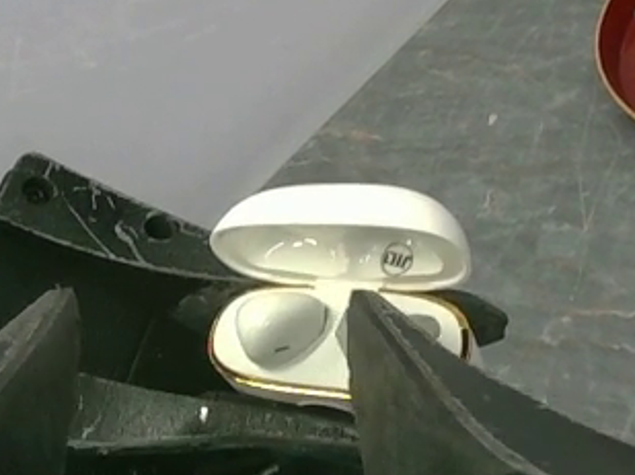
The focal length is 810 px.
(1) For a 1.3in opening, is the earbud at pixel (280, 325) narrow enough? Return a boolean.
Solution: True
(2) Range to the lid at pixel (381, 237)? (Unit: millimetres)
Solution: 153mm
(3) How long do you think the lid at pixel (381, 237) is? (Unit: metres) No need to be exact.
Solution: 0.05m
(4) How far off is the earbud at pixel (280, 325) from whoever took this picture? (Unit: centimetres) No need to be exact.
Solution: 16cm
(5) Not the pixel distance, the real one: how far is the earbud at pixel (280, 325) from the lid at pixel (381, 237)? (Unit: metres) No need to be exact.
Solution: 0.03m
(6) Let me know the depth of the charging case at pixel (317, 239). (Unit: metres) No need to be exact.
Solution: 0.16m
